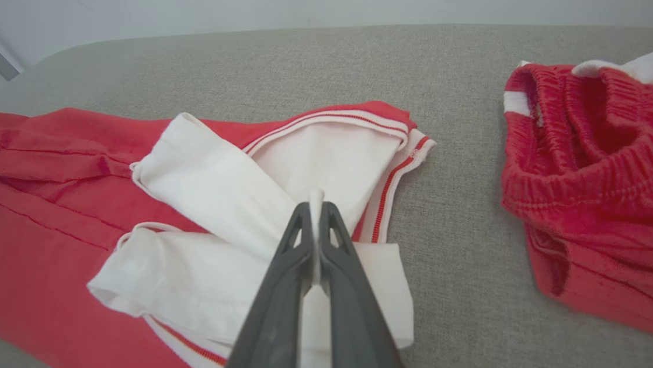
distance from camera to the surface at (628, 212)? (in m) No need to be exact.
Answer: ~0.10 metres
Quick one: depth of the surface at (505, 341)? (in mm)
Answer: ~117 millimetres
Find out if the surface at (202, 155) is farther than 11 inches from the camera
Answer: nope
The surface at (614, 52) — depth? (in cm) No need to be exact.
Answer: ~23 centimetres
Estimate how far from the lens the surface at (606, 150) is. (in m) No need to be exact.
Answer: ~0.12 metres
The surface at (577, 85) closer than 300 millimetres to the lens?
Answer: yep
